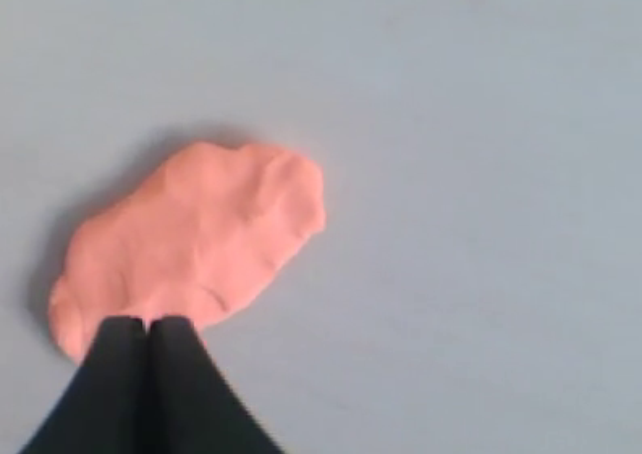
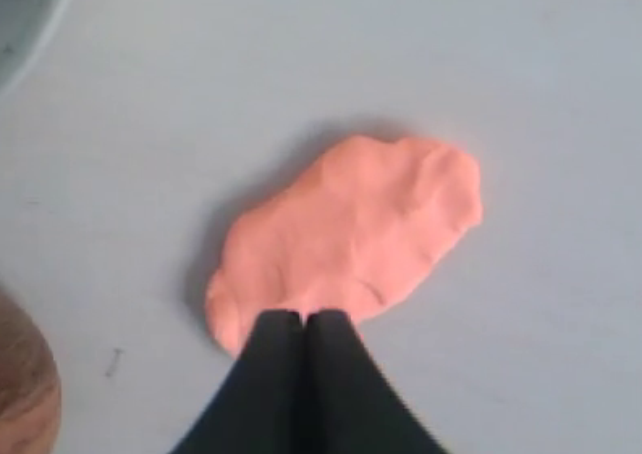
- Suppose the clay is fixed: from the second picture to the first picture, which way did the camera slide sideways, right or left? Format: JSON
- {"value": "right"}
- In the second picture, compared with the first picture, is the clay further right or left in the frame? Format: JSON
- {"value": "right"}
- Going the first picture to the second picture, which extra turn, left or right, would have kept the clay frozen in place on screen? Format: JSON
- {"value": "right"}
